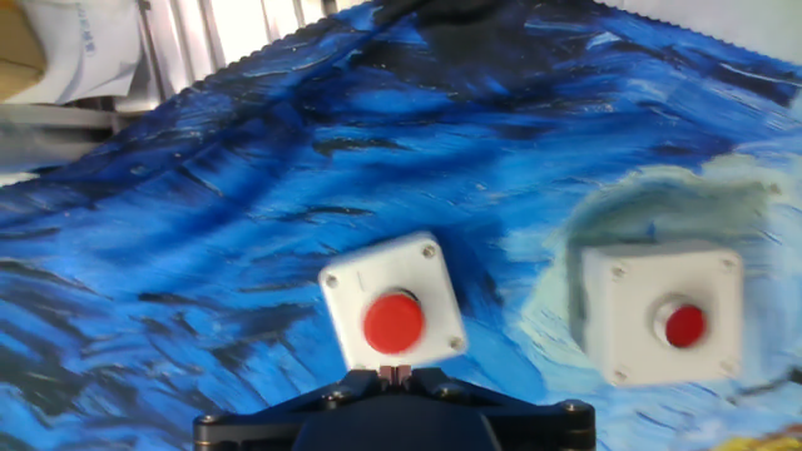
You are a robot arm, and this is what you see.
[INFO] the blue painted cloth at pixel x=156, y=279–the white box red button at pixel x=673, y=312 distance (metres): 0.33
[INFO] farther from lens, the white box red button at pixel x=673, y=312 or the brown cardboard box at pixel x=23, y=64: brown cardboard box
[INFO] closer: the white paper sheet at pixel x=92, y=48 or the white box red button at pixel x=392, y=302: white box red button
